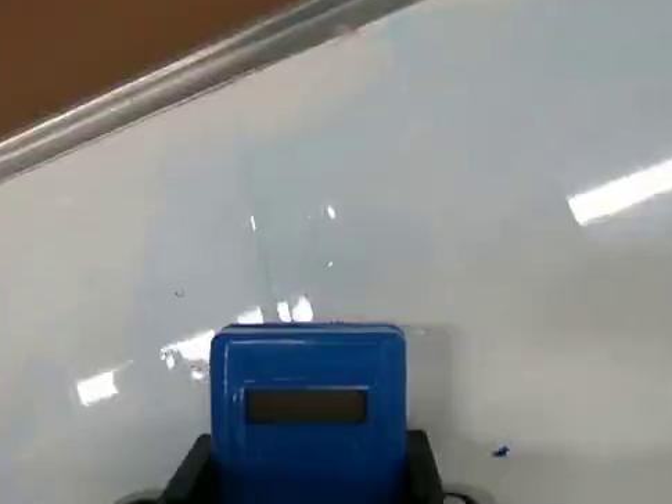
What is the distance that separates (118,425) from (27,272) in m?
0.071

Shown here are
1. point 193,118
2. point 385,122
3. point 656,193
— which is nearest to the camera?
point 656,193

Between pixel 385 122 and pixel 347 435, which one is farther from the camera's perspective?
pixel 385 122

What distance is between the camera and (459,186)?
0.545 ft

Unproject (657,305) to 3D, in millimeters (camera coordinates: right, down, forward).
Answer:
(90, 15, 148)

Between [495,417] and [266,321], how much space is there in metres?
0.078

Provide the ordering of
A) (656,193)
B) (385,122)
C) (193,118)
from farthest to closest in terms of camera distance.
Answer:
(193,118) > (385,122) > (656,193)

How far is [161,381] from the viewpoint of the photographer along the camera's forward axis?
0.613 ft

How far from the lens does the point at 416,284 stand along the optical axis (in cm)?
16.6

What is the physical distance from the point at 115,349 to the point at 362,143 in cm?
11.4

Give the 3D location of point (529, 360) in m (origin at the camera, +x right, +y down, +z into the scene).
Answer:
(0.057, 0.032, 0.155)

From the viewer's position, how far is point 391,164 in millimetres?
173

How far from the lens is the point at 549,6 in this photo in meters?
0.165

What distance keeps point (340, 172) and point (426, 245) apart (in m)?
0.038

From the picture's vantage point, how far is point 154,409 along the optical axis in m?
0.186

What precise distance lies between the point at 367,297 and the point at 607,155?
83mm

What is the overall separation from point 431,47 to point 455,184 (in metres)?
0.046

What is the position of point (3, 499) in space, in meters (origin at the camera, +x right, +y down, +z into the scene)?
(-0.125, 0.093, 0.200)

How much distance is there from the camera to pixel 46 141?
0.211 meters

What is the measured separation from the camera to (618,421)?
14.7 centimetres

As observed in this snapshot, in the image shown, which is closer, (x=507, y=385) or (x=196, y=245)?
(x=507, y=385)

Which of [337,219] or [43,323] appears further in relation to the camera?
[43,323]

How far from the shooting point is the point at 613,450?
0.147 m
